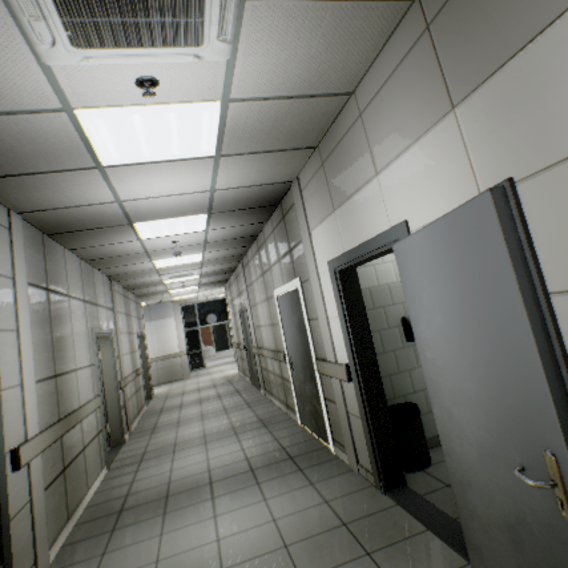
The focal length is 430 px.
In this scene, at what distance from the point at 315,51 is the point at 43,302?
419 cm

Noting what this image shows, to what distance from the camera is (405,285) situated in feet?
9.02

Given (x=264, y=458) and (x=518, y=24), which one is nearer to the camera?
(x=518, y=24)

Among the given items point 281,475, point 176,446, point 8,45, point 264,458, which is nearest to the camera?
point 8,45

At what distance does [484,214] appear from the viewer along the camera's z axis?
1605mm

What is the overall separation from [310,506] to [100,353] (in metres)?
5.98

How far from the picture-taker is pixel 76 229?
538 centimetres

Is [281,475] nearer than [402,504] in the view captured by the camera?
No

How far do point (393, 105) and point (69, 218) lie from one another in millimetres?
3901

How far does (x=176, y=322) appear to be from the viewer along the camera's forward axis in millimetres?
18767

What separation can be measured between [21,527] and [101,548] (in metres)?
0.85

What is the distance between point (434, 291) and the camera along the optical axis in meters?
2.29

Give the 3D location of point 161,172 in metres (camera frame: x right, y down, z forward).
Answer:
(-1.16, -1.08, 4.01)

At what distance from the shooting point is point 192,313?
2219 cm

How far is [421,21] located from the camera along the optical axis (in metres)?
2.17

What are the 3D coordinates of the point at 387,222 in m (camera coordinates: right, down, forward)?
(0.76, -0.46, 3.02)

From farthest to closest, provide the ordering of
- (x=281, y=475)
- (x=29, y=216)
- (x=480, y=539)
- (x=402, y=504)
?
(x=281, y=475) → (x=29, y=216) → (x=402, y=504) → (x=480, y=539)

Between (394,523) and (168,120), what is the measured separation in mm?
3552

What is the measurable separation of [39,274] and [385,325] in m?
3.98

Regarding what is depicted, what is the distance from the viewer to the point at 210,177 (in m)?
4.40

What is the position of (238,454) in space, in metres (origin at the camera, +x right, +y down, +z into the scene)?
(-0.61, 2.33, 6.38)

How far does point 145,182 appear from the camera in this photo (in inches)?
166

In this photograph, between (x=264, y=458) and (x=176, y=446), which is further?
(x=176, y=446)
